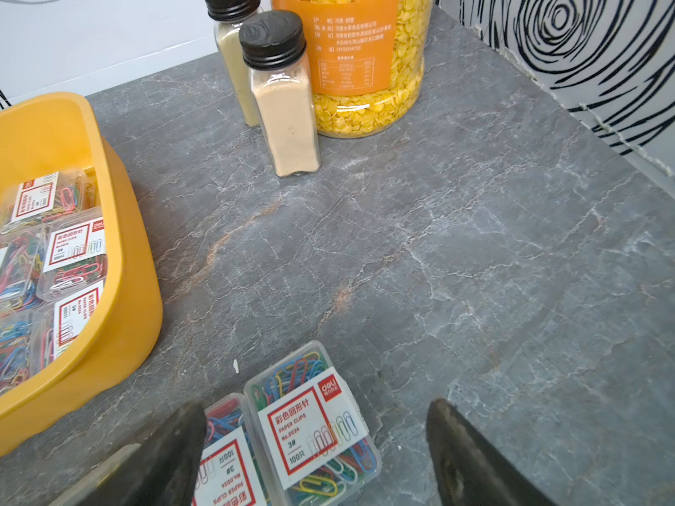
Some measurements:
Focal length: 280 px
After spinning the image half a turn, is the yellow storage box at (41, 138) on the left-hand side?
No

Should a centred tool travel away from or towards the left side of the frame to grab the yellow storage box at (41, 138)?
Towards

